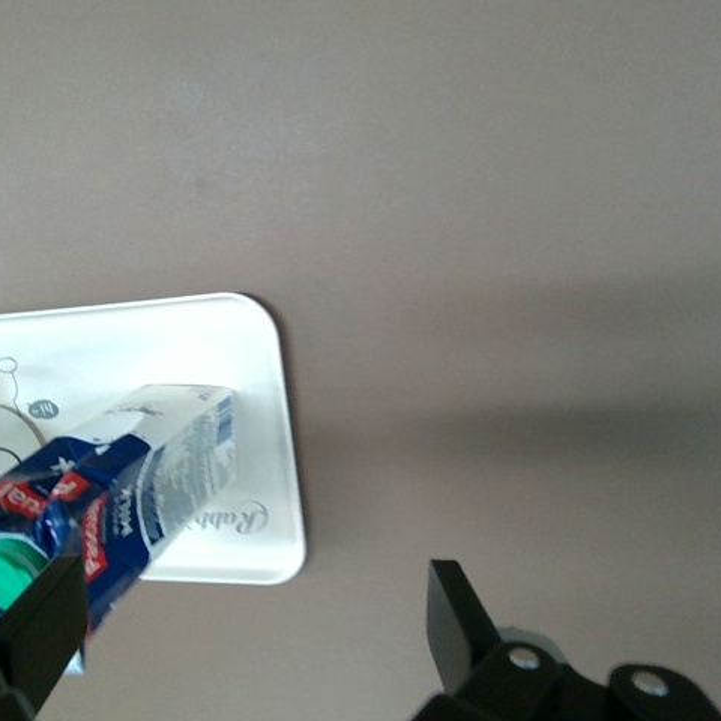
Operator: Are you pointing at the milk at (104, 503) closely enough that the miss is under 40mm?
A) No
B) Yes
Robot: A
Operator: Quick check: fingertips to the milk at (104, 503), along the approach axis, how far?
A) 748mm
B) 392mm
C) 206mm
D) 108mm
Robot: D
